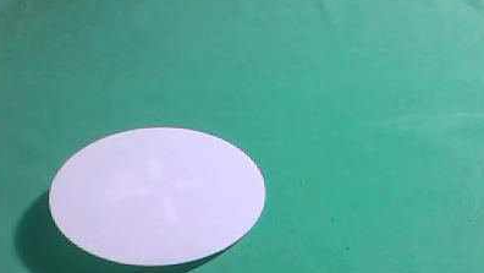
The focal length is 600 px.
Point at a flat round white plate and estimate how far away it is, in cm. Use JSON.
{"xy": [158, 196], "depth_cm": 34.3}
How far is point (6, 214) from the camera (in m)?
0.345
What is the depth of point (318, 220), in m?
0.331
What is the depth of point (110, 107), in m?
0.431
